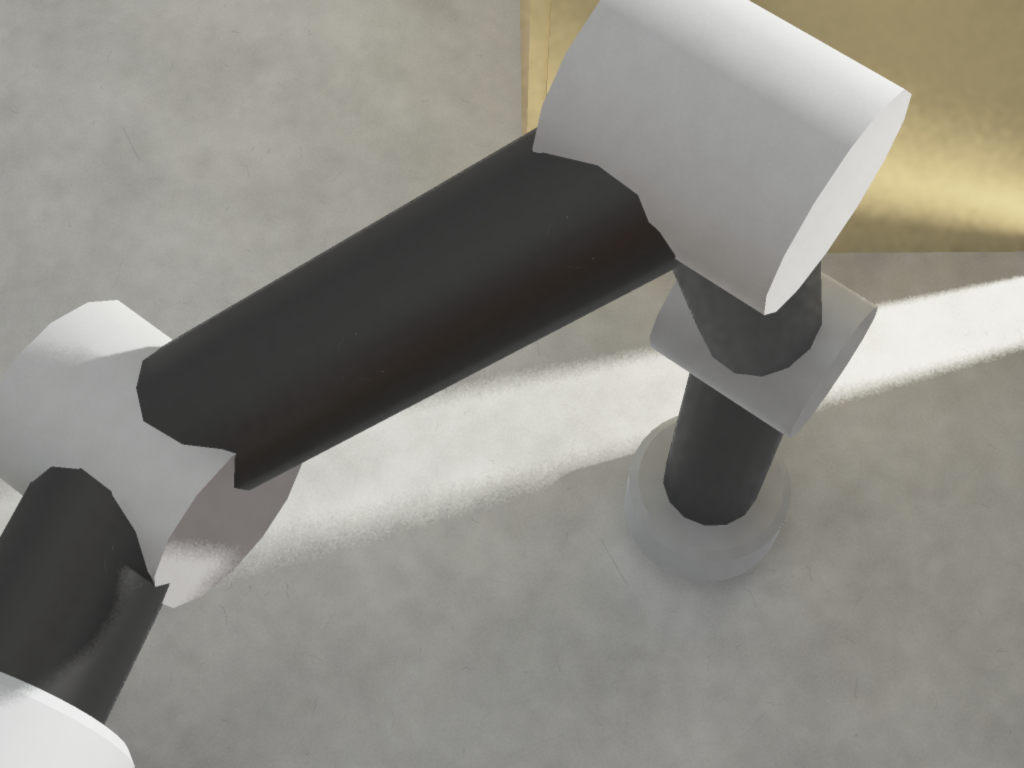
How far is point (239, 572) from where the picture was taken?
2.207ft

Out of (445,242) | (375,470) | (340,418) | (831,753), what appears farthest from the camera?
(375,470)

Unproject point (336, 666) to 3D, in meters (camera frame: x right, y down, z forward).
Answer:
(-0.077, 0.124, 0.654)

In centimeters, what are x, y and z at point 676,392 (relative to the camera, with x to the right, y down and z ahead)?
(7.9, 0.4, 71.3)

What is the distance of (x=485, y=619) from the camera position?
0.664 metres

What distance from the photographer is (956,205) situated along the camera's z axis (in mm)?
710

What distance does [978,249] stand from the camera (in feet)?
2.449

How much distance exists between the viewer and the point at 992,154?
26.44 inches

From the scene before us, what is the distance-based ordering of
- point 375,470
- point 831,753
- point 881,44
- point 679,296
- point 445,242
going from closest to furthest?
point 445,242 → point 679,296 → point 881,44 → point 831,753 → point 375,470

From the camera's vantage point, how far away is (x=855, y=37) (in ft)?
1.958

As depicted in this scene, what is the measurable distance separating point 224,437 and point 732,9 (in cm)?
15.0

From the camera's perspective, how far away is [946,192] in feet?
2.294

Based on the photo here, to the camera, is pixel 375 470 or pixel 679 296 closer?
pixel 679 296

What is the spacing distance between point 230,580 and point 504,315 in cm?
38.2

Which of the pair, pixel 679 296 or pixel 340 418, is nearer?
pixel 340 418

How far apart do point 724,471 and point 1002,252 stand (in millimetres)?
247

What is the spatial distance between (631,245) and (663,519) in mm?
349

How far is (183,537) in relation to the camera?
354mm

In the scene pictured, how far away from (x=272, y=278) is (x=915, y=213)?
314mm

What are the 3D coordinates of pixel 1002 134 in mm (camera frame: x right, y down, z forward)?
(216, -110, 658)

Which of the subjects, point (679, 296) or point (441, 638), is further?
point (441, 638)

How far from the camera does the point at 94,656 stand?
1.117 feet

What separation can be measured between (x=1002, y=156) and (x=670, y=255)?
40.9 cm
